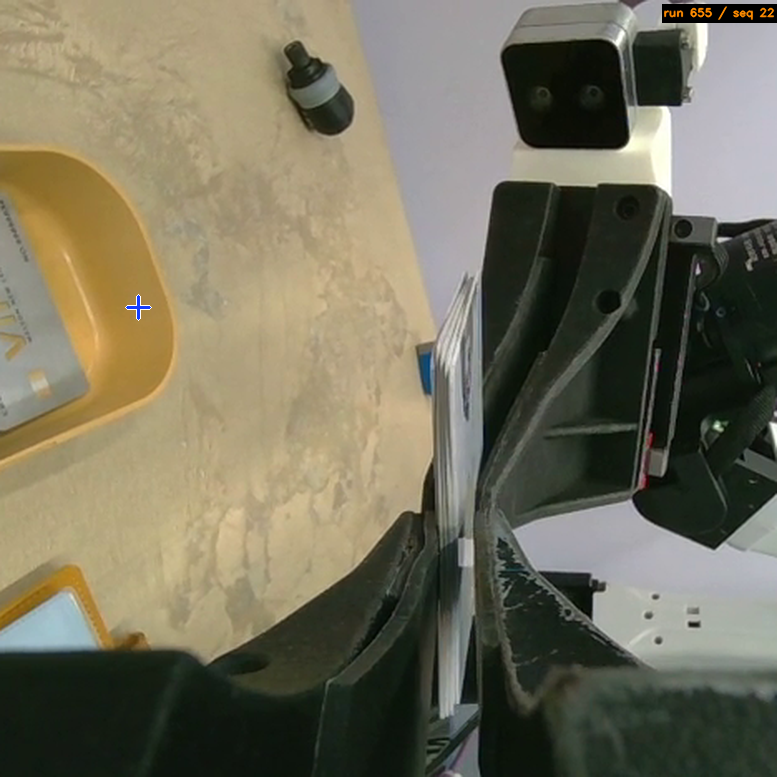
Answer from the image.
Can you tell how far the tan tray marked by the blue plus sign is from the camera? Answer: ~0.307 metres
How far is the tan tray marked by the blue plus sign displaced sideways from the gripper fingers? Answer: 0.146 metres left
